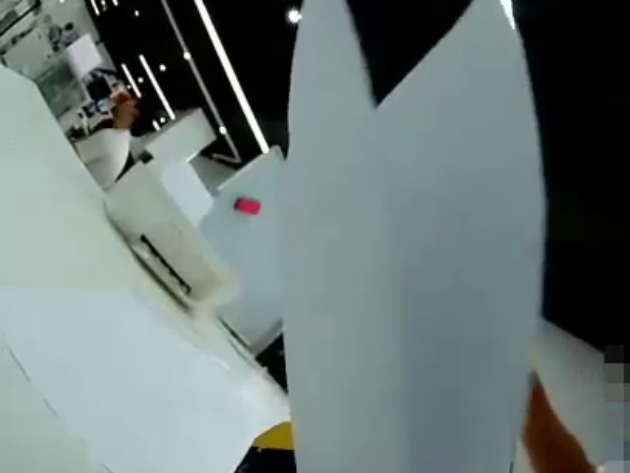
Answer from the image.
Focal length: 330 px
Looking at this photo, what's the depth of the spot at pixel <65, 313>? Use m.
0.170 metres
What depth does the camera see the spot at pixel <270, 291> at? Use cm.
153.8 centimetres
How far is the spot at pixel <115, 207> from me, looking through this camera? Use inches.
24.5 inches
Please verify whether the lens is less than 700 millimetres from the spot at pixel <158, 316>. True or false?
true
